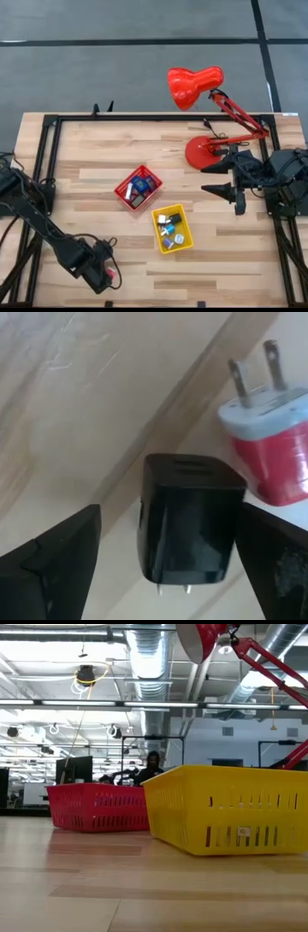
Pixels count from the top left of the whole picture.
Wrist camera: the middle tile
Input: Is the gap between the fingertips and the red charger at column 286, row 448 smaller than 0.08 m?
Output: yes
Input: How far away from the viewer does the black charger at column 191, row 517 sit?
Output: 0.09 m
